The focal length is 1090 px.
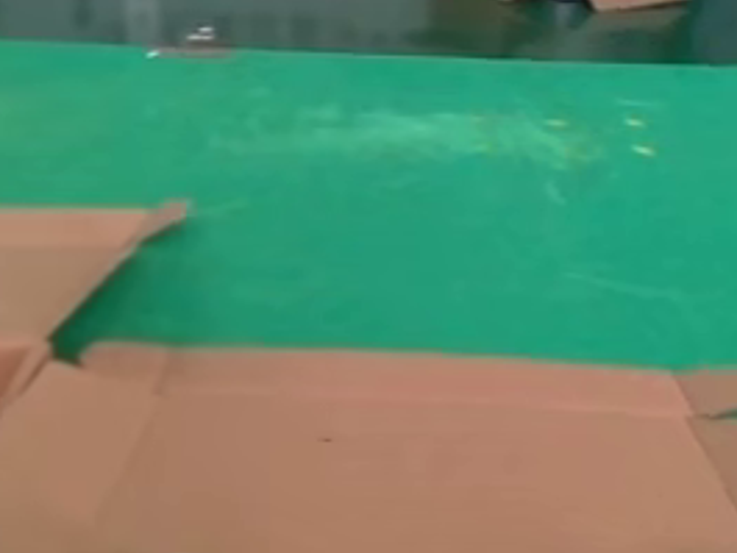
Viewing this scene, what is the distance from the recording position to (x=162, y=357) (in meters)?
0.506

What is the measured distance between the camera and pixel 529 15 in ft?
12.387

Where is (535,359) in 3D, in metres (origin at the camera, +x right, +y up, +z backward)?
(0.079, -0.040, -0.517)

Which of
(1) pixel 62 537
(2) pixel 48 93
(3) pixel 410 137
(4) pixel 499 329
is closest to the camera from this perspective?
(1) pixel 62 537

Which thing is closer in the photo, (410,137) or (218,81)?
(410,137)

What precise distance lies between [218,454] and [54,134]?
463 mm

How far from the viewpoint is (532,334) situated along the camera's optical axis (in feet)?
1.797

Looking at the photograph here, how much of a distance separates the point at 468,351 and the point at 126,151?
356mm

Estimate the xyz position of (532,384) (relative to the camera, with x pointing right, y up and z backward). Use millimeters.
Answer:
(74, -50, -493)

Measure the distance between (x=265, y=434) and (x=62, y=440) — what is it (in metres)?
0.081

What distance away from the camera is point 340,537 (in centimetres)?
36.9

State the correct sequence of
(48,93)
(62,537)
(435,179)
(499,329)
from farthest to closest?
(48,93), (435,179), (499,329), (62,537)

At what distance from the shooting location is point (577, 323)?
55.7 cm

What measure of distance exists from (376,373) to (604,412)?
103 mm

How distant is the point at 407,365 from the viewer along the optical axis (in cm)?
50.7

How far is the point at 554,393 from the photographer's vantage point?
0.484 metres

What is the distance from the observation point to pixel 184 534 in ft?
1.200

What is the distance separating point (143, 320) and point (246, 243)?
104mm

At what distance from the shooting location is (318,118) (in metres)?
0.842

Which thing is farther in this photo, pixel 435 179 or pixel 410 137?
pixel 410 137

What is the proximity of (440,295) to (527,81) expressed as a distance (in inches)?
15.00

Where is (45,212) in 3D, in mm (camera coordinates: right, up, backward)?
(-200, 39, -679)
